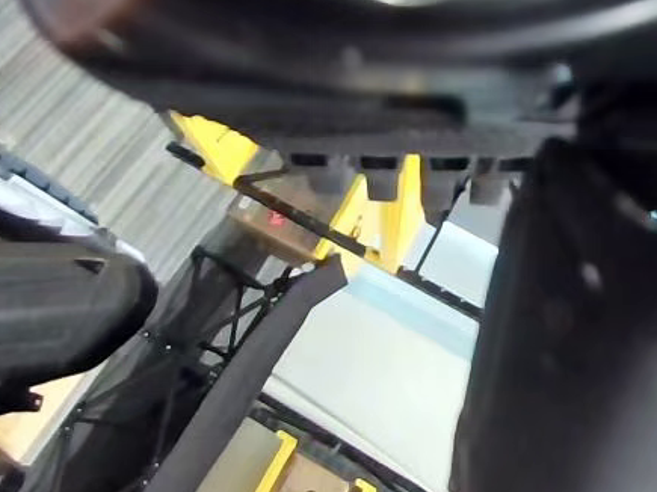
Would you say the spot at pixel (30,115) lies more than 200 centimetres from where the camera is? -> No.
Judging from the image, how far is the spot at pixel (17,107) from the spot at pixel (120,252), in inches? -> About 27 inches apart.
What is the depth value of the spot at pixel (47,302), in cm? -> The spot at pixel (47,302) sits about 47 centimetres away.
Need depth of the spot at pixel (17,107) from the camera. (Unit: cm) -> The depth is 102 centimetres.
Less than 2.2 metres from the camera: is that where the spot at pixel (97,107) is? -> Yes.
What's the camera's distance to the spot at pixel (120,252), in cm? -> Depth: 54 centimetres.
